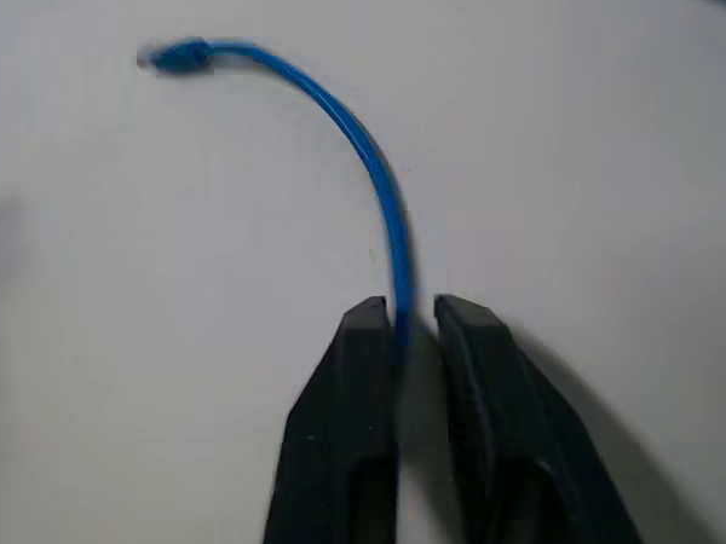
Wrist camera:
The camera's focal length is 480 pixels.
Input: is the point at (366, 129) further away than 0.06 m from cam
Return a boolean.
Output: true
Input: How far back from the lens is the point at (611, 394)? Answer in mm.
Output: 87 mm
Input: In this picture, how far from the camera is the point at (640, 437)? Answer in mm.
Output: 84 mm
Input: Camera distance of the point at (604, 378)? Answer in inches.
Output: 3.5 in
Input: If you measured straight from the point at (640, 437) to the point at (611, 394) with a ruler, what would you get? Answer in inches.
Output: 0.3 in
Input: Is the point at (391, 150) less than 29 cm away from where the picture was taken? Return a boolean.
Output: true
